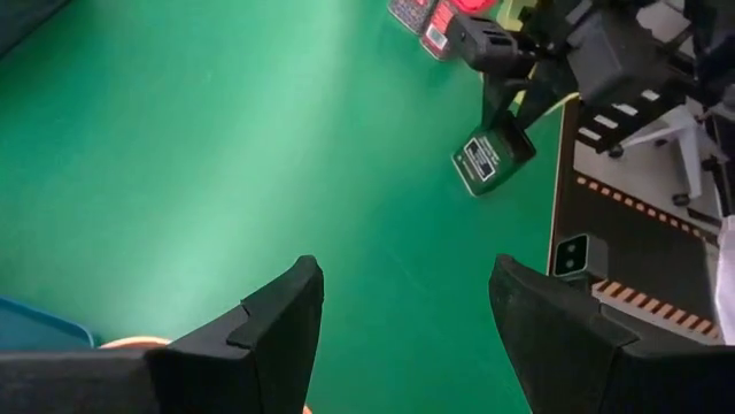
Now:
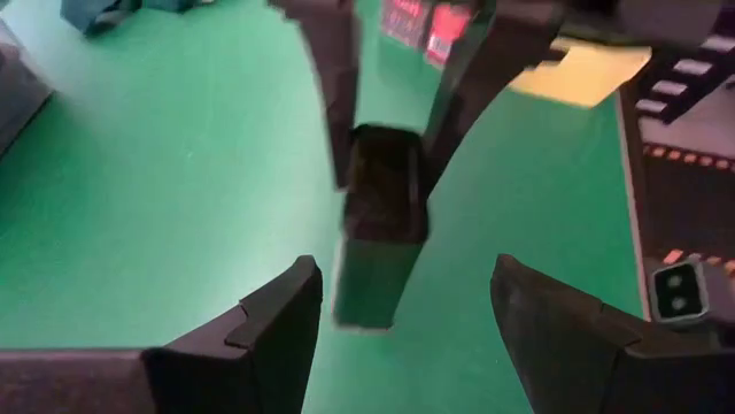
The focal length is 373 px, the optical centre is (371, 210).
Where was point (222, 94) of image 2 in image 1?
[243, 27]
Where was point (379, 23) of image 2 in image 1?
[388, 4]
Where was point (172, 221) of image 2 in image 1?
[186, 121]
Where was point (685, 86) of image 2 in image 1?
[616, 124]
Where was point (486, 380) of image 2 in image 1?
[422, 293]
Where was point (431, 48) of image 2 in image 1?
[427, 35]
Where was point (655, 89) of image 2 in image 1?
[595, 119]
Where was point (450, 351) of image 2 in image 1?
[399, 268]
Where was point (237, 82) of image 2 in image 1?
[257, 20]
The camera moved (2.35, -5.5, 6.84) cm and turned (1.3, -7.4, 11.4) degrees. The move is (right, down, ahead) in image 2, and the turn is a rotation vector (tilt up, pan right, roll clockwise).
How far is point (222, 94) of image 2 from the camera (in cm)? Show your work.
Same point in image 1: (243, 27)
Lens distortion: small
With the camera's turn undone = (243, 27) rotated by (-1.3, 7.4, -11.4) degrees = (265, 67)
Disparity in x = 265 − 222 = 43 px
Pixels from centre = 265 − 371 = -106 px
Depth = (focal length × move right − pixels from centre × move ahead) / disparity = (373 × 2.35 − (-106) × 6.84) / 43 = (876.55 − (-725.04)) / 43 = 1601.59 / 43 = 37.2 cm
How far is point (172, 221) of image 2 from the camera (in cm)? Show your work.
Same point in image 1: (186, 121)
Lens distortion: small
With the camera's turn undone = (186, 121) rotated by (-1.3, 7.4, -11.4) degrees = (231, 166)
Disparity in x = 231 − 172 = 59 px
Pixels from centre = 231 − 371 = -140 px
Depth = (focal length × move right − pixels from centre × move ahead) / disparity = (373 × 2.35 − (-140) × 6.84) / 59 = (876.55 − (-957.6)) / 59 = 1834.15 / 59 = 31.1 cm
